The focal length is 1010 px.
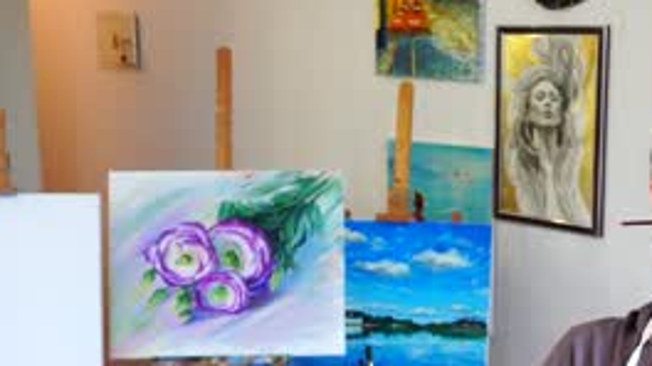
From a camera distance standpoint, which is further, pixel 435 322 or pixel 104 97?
pixel 104 97

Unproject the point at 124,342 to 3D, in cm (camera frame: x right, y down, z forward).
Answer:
(-39, 32, 208)

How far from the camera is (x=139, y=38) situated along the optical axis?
385 cm

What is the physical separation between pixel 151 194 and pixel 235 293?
26 cm

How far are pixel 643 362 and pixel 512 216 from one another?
130 centimetres

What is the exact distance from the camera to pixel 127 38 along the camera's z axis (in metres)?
3.89

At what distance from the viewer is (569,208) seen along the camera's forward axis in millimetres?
2270

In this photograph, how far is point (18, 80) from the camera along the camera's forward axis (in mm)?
3872

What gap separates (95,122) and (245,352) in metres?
2.30

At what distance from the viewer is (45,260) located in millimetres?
2059

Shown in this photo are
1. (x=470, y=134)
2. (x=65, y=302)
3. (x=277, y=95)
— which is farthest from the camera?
(x=277, y=95)

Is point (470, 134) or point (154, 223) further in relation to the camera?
point (470, 134)

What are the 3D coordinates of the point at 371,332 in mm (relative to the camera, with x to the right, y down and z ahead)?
(105, 346, 2337)

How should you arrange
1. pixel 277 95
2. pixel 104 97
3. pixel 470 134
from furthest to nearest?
pixel 104 97
pixel 277 95
pixel 470 134

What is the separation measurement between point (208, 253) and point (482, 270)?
598mm

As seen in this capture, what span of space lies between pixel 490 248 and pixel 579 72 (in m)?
0.44

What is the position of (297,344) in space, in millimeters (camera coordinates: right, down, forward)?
(-57, 332, 2089)

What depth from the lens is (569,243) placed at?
2.29 m

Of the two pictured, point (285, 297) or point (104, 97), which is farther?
point (104, 97)

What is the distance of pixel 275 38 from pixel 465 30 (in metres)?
0.84

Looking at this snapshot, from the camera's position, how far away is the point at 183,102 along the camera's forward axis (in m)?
3.64

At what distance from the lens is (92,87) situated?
4.17 meters

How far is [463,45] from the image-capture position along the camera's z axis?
98.4 inches
